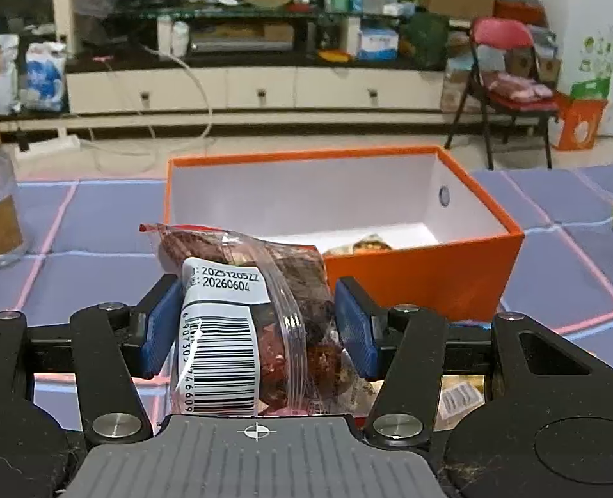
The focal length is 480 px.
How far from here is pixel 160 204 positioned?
0.560m

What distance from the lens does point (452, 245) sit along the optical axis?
35.2 centimetres

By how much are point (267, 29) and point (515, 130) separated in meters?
1.128

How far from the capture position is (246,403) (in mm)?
129

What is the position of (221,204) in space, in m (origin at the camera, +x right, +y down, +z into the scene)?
(-0.087, -0.044, 0.480)

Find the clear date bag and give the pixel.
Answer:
(254,318)

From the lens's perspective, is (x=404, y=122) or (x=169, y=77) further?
(x=404, y=122)

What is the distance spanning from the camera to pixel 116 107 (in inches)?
59.98

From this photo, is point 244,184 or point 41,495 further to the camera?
point 244,184

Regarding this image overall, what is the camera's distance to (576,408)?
6.5 centimetres

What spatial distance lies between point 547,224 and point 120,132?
1.470 meters

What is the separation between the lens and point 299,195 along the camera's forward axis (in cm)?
49.2

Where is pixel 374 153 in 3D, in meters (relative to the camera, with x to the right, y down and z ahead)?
(0.071, -0.098, 0.485)

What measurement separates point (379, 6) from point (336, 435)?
5.725 ft

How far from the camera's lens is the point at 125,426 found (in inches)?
2.50

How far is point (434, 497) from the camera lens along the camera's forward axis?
0.178ft

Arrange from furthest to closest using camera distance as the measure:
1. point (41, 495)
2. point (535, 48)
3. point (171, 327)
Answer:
point (535, 48) → point (171, 327) → point (41, 495)

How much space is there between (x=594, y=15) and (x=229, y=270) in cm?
217.5

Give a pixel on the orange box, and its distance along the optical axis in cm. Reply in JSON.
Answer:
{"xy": [413, 270], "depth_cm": 35.7}
